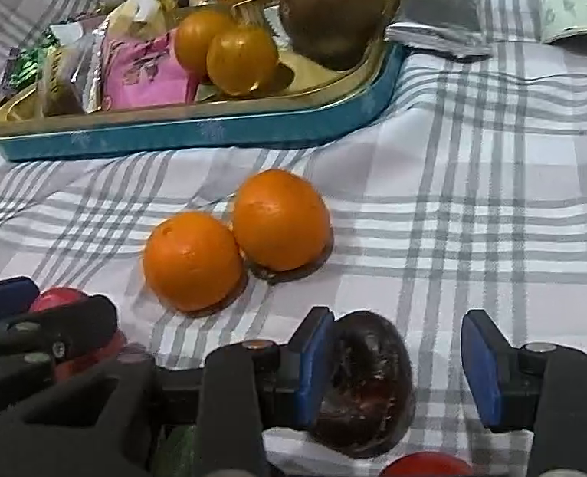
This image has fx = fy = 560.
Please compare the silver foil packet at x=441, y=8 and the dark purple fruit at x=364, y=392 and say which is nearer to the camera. The dark purple fruit
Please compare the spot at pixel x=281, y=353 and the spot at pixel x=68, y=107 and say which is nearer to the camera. The spot at pixel x=281, y=353
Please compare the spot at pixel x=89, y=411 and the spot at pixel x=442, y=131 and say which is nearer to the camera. The spot at pixel x=89, y=411
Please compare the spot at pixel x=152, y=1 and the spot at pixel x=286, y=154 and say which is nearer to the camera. The spot at pixel x=286, y=154
